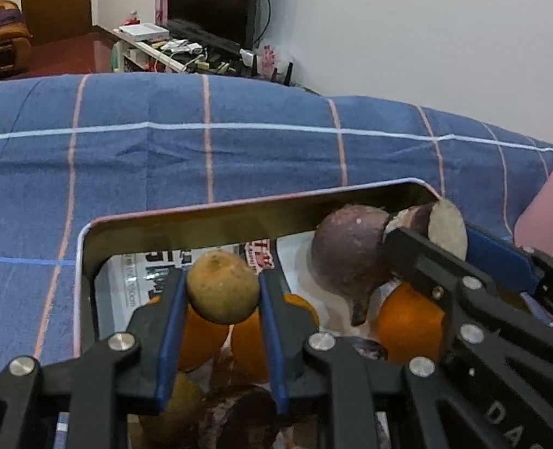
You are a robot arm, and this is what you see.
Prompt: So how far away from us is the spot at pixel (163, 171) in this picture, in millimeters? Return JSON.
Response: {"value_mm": 193}

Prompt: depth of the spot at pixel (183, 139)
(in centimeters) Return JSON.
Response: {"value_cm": 19.7}

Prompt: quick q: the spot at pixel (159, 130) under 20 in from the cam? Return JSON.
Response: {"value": true}

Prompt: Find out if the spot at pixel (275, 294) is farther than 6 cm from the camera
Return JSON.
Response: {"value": true}

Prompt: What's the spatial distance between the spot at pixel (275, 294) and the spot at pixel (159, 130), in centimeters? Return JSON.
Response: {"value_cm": 14.0}

